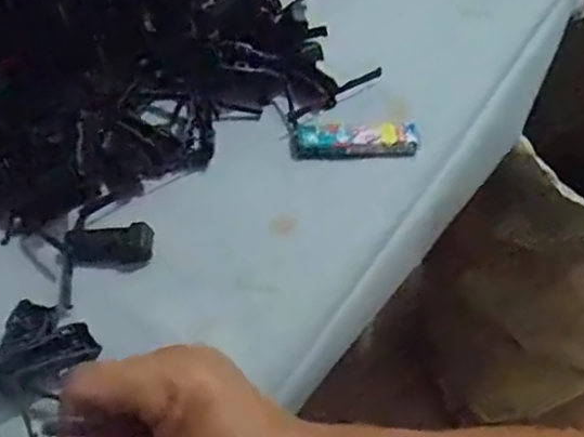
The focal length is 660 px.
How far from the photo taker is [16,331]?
344mm

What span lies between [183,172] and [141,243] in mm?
65

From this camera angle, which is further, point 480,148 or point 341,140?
point 480,148

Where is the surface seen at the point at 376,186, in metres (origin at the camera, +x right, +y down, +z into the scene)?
(0.056, -0.021, 0.438)

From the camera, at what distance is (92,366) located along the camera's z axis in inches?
9.44

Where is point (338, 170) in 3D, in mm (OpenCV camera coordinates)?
(30, -31, 434)

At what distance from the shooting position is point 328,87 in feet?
1.54

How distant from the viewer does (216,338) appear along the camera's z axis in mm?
361

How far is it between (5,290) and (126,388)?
172 millimetres

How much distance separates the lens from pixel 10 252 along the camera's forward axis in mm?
386

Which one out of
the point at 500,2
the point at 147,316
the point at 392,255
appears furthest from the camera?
the point at 500,2

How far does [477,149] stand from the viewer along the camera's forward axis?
49.5 centimetres

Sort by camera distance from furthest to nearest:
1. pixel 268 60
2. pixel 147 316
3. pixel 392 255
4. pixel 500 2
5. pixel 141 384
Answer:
pixel 500 2 → pixel 268 60 → pixel 392 255 → pixel 147 316 → pixel 141 384

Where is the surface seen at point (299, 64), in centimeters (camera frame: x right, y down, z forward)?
(0.5, -10.6, 46.3)

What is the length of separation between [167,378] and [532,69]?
0.41 m

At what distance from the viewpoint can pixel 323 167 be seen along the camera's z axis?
43.5cm

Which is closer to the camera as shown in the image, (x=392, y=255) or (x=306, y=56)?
(x=392, y=255)

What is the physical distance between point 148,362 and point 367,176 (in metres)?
0.24

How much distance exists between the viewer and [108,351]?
1.142ft

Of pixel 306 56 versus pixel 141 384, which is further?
pixel 306 56

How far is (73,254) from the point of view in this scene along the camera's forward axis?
377 millimetres

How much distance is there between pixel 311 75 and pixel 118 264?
0.19 metres

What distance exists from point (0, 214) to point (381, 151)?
24.2 centimetres
